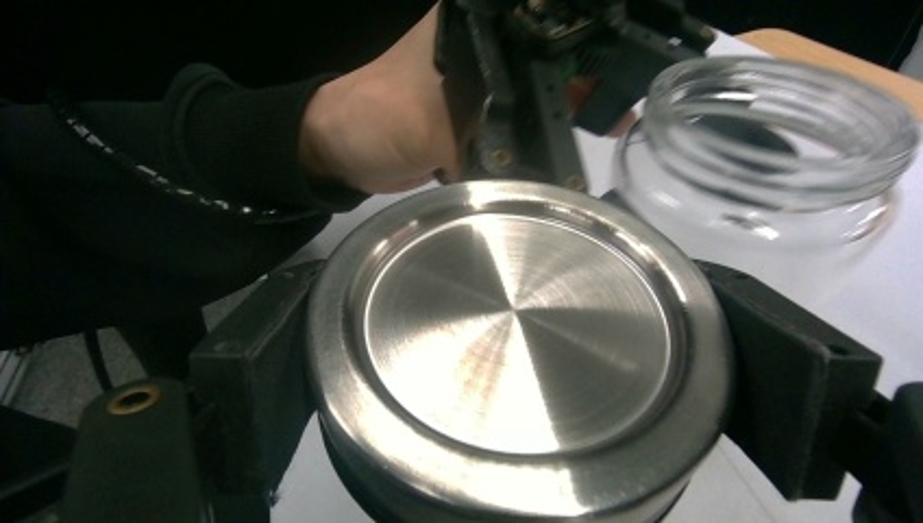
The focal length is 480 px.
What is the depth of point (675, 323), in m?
0.075
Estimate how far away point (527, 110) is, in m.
0.143
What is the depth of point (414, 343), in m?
0.072
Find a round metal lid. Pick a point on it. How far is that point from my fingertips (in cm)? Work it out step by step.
Where the fingertips would meet: at (498, 288), depth: about 11.2 cm
Round metal lid: at (521, 360), depth: about 7.0 cm
Forward = object depth - fingertip depth = 7.0 - 11.2 = -4.2 cm
Right of the fingertips: about 0.0 cm
Down from the fingertips: about 0.8 cm
Straight-line distance = sqrt(forward^2 + right^2 + down^2) = sqrt((-4.2)^2 + 0.0^2 + 0.8^2) = 4.3 cm
